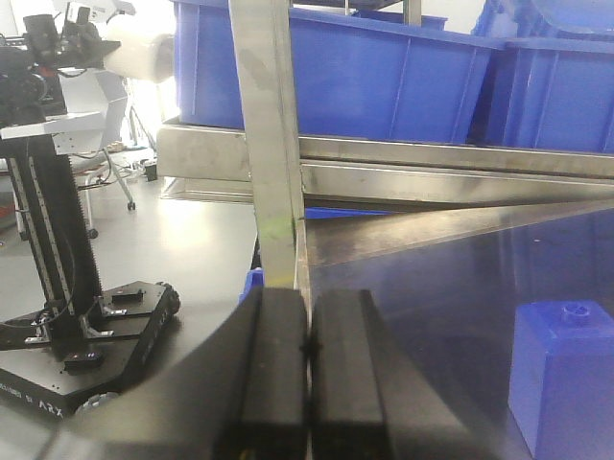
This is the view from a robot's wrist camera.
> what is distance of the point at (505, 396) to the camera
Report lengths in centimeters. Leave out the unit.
29.9
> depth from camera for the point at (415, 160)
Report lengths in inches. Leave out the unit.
25.1
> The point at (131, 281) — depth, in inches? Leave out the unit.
80.8
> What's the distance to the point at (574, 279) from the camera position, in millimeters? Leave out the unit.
426
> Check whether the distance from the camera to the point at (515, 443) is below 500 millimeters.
Yep.
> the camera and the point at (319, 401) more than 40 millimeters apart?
Yep.
